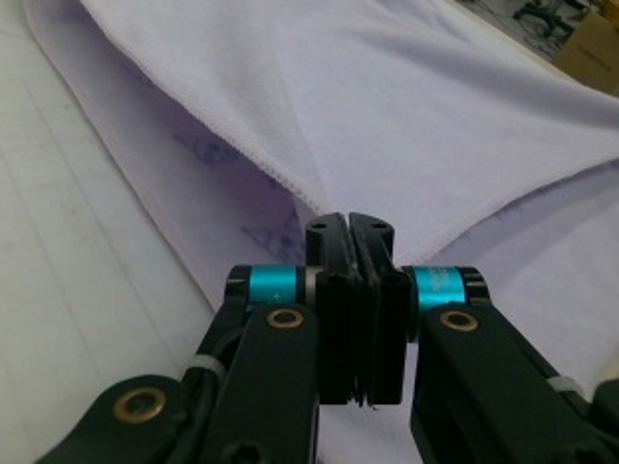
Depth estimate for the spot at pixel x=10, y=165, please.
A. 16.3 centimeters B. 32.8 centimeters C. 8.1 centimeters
A.
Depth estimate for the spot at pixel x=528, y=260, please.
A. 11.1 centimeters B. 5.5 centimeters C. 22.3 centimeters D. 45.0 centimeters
C.
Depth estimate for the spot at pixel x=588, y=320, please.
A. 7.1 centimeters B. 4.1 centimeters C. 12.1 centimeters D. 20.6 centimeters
D.
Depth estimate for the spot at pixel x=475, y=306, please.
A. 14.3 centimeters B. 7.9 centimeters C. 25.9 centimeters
B.
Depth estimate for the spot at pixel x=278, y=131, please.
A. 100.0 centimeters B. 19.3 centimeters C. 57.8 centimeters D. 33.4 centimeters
B.
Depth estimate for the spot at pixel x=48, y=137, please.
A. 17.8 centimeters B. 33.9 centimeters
A.
